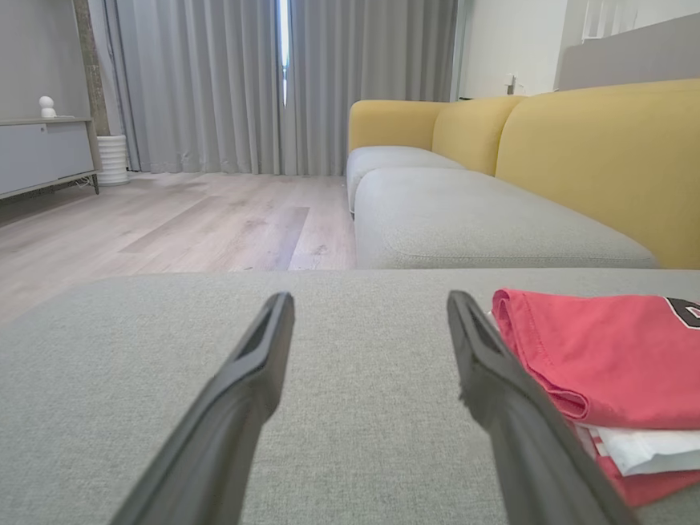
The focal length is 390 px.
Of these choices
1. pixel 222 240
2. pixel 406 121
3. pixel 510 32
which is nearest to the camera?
pixel 222 240

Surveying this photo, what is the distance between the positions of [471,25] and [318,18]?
4.108 ft

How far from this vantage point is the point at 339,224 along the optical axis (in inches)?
82.11

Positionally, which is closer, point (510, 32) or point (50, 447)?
point (50, 447)

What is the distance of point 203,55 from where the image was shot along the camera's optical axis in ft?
11.03

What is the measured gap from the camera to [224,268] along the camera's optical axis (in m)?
1.49

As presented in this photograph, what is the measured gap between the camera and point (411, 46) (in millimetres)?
3341

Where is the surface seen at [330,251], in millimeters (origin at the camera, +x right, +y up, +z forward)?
(-81, 48, 1688)

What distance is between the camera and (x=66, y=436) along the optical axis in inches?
9.42

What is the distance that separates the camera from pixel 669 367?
244mm

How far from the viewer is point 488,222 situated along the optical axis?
2.570ft

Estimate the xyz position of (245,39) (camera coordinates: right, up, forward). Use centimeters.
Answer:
(-87.0, 186.8, 332.5)

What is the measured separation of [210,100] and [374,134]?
5.383 ft

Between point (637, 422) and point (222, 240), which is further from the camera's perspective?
point (222, 240)

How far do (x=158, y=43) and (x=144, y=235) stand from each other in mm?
2345

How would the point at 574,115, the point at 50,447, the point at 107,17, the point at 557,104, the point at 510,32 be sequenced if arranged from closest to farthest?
the point at 50,447, the point at 574,115, the point at 557,104, the point at 510,32, the point at 107,17

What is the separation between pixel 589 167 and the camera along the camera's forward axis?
1006 millimetres

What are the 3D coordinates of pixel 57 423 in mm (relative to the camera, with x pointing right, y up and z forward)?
(-188, -103, 250)

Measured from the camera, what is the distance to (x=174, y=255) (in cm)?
160.9

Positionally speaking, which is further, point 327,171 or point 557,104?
point 327,171

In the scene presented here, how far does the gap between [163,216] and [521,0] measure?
2262mm

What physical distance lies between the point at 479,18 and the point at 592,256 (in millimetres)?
2693

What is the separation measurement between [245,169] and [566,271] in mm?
3525
